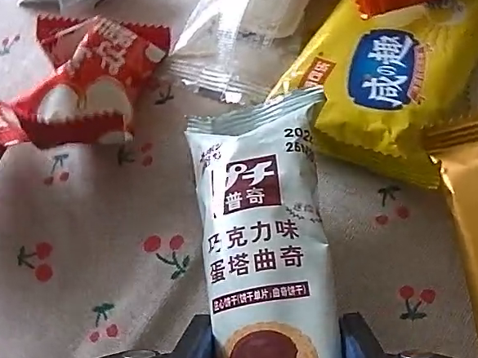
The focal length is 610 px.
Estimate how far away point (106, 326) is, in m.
0.179
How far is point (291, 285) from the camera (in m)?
0.129
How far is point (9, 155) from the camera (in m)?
0.214
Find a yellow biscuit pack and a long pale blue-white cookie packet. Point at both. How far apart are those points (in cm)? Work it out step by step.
Yellow biscuit pack: pixel (393, 75), depth ≈ 18.5 cm
Long pale blue-white cookie packet: pixel (263, 271), depth ≈ 13.1 cm
Difference across the image ≈ 6.5 cm
Depth difference = 18.5 − 13.1 = 5.4 cm
Straight-line distance = √(difference across the image² + depth difference²) = √(6.5² + 5.4²) = 8.5 cm
